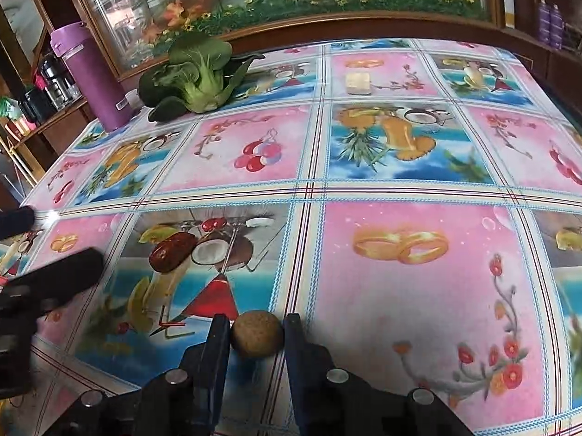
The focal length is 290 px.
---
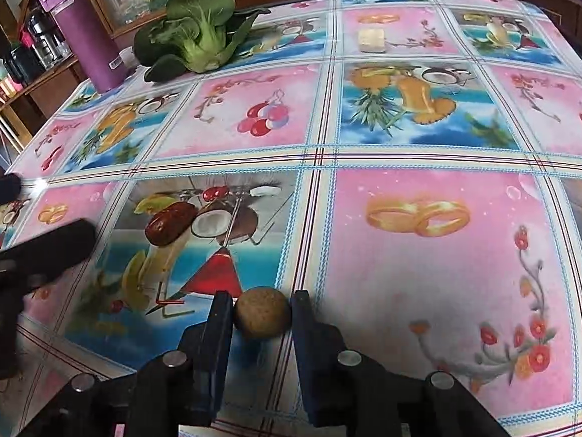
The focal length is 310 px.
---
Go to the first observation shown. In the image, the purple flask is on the left.
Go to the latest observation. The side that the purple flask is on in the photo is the left.
